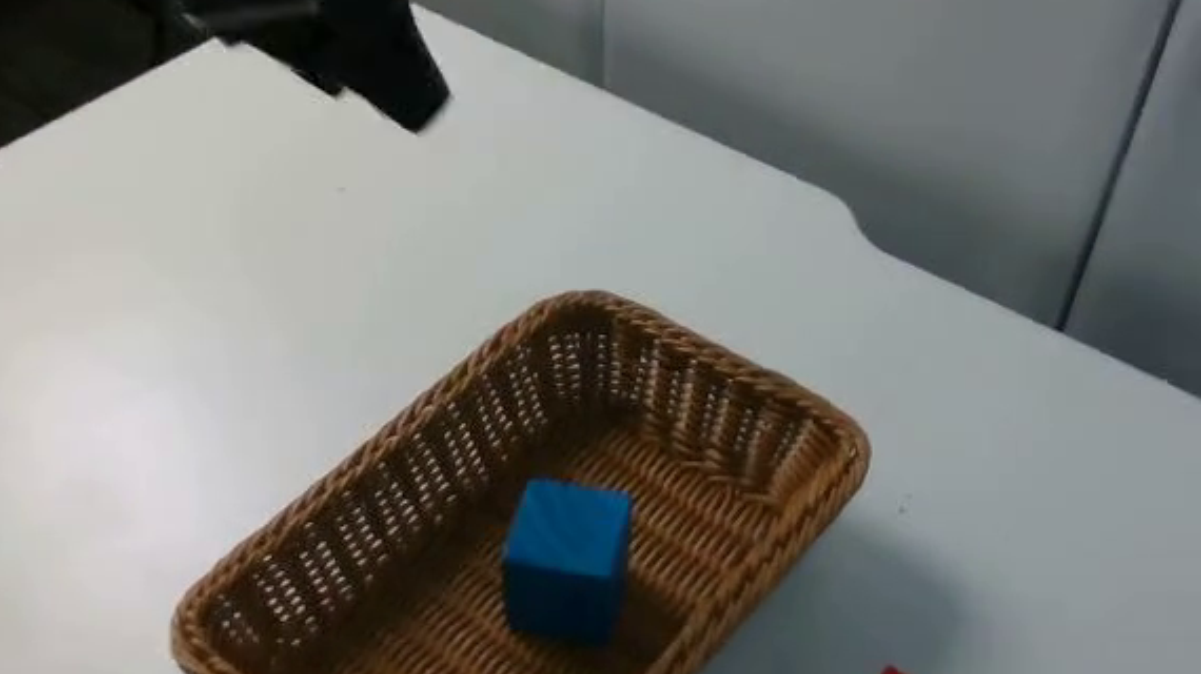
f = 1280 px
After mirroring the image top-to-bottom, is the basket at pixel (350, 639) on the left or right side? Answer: left
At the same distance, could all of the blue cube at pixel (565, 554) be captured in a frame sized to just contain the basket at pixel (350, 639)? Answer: yes
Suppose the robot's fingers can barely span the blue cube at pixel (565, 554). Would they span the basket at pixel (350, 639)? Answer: no
